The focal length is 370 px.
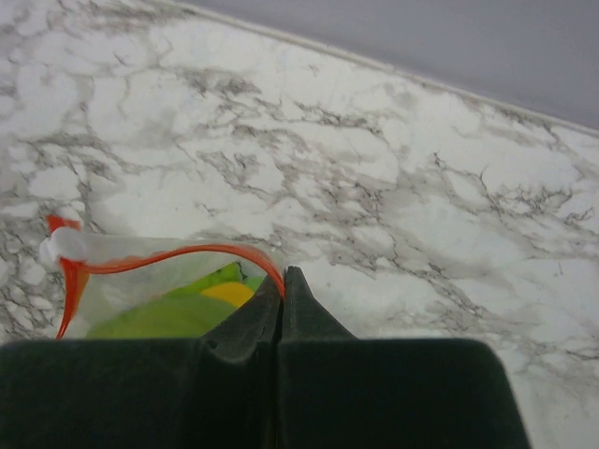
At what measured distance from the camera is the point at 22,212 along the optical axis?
38.8 centimetres

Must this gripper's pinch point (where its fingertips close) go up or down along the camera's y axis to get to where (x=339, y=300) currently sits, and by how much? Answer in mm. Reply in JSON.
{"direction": "down", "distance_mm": 53}

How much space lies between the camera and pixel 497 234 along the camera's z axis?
37.5 centimetres

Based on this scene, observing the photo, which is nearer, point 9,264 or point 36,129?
point 9,264

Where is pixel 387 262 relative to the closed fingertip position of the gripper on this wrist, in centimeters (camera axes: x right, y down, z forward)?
(9.2, 1.6, 22.1)

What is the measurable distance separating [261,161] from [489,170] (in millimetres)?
244

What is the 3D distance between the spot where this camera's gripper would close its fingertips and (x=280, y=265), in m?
0.223

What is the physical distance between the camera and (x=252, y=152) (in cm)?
40.0

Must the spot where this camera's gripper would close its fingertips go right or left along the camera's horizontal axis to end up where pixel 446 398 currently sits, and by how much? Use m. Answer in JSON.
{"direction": "right", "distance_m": 0.018}

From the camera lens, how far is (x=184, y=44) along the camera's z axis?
17.06 inches

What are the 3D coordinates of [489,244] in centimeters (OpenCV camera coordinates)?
(19.1, 1.8, 37.2)

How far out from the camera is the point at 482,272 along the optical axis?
0.366 meters

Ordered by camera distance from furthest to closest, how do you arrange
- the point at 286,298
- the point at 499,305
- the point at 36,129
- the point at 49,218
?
1. the point at 36,129
2. the point at 49,218
3. the point at 499,305
4. the point at 286,298

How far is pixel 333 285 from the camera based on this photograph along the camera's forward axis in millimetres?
365

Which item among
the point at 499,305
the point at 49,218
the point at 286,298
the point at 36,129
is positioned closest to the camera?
the point at 286,298

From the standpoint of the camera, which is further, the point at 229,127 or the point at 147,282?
the point at 229,127

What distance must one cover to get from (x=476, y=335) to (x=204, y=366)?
37.2cm

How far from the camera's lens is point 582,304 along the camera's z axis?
357 mm

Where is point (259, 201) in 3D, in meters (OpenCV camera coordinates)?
(-0.044, -0.026, 0.386)

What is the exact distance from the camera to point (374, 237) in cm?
37.6

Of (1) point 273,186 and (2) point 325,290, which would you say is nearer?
(2) point 325,290

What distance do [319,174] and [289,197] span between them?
0.134ft

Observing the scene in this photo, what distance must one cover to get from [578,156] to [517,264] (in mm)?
143

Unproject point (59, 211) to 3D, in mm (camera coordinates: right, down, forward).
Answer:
(-258, -16, 387)

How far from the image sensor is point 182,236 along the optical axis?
1.244ft

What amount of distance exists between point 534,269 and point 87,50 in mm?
556

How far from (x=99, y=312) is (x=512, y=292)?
0.413m
